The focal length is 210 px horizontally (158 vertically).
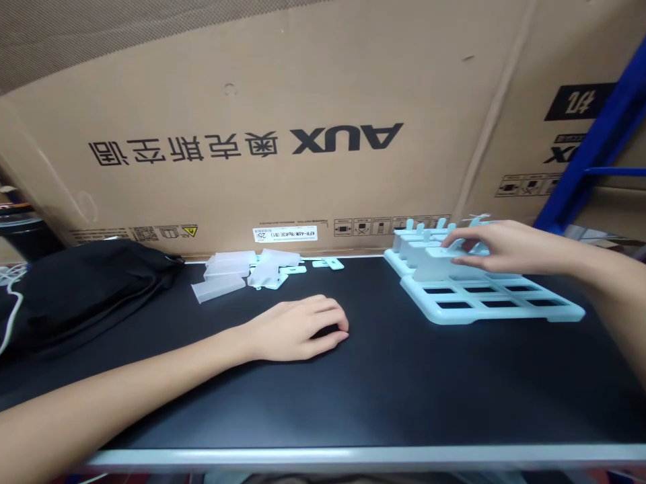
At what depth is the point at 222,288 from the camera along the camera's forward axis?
36.9 cm

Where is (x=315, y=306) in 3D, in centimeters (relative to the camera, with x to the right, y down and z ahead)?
(-1.1, 11.0, 27.5)

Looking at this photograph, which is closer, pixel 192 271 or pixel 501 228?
pixel 501 228

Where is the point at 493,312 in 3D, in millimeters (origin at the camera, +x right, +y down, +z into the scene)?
(232, 129, 319)

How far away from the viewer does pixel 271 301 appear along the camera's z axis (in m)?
0.37

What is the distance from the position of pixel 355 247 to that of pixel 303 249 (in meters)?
0.12

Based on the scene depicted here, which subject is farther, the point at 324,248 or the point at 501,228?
the point at 324,248

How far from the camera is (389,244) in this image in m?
0.54

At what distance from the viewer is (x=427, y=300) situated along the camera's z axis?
0.34 m

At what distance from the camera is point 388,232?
0.50 m

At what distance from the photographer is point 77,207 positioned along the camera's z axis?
1.354ft

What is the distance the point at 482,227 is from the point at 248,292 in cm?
37.2

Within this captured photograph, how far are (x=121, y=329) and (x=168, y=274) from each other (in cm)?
15.3

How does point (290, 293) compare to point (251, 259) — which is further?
point (251, 259)

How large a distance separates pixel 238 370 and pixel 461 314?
303 mm

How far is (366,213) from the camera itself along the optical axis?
48.0 cm

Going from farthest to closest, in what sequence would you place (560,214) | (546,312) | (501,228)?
(560,214)
(546,312)
(501,228)

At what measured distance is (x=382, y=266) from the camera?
18.88 inches

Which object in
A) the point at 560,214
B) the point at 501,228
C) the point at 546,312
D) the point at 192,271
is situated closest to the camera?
the point at 501,228

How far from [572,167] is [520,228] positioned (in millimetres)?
360

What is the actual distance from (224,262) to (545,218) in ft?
2.30

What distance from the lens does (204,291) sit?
35.7 cm

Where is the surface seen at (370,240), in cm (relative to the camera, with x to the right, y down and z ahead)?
(10.7, -0.3, 50.5)
